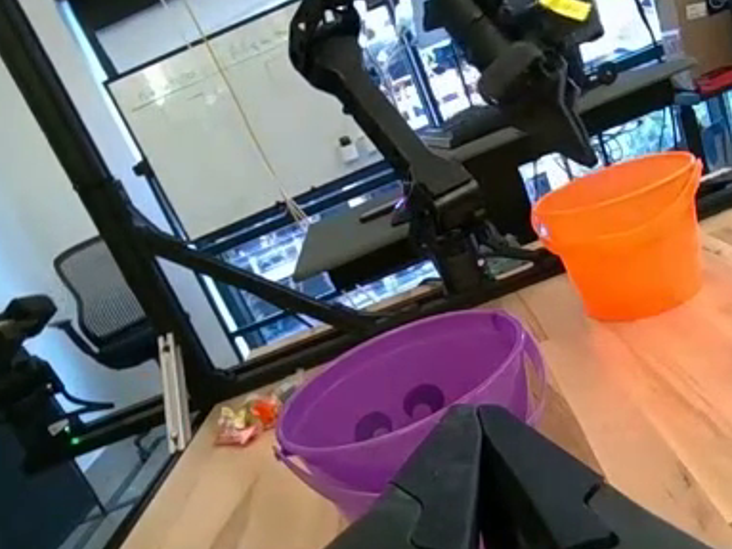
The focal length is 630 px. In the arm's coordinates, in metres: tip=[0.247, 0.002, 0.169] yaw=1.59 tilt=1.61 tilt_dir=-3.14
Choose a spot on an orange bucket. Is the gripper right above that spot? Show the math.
Orange bucket: pixel (625, 205)
Where the gripper would land: below the image
Gap right in the image ≈ 0.136 m
Gap up in the image ≈ 0.415 m
Image right, in the arm's axes = (cos(yaw), sin(yaw)) = (cos(1.59), sin(1.59)) = (-0.019, 1.000)
Image up, in the arm's axes = (-sin(yaw), cos(yaw)) = (-1.000, -0.019)
Move = gap right × image right + gap up × image up = 0.136 × (-0.019, 1.000) + 0.415 × (-1.000, -0.019) = (-0.418, 0.128) m
Goal = tip + move = (0.247, 0.002) + (-0.418, 0.128) = (-0.171, 0.130) m
Length of the move = √((-0.418)² + 0.128²) = 0.437 m
Lined up (within 0.02 m)? 0.437 ≥ 0.02, so no
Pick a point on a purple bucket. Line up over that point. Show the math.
Purple bucket: pixel (446, 362)
Where the gripper would land: below the image
Gap right in the image ≈ -0.034 m
Gap up in the image ≈ 0.284 m
Image right, in the arm's axes = (cos(yaw), sin(yaw)) = (cos(1.59), sin(1.59)) = (-0.019, 1.000)
Image up, in the arm's axes = (-sin(yaw), cos(yaw)) = (-1.000, -0.019)
Move = gap right × image right + gap up × image up = -0.034 × (-0.019, 1.000) + 0.284 × (-1.000, -0.019) = (-0.283, -0.039) m
Goal = tip + move = (0.247, 0.002) + (-0.283, -0.039) = (-0.036, -0.037) m
Length of the move = √((-0.283)² + (-0.039)²) = 0.286 m
Lined up before the move (within 0.02 m)? 0.286 ≥ 0.02, so no
